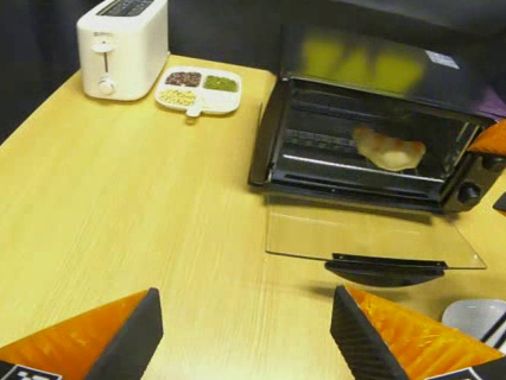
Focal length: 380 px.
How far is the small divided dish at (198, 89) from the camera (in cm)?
66.6
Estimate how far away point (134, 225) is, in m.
0.418
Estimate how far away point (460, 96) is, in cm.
42.0
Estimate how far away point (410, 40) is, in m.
0.810
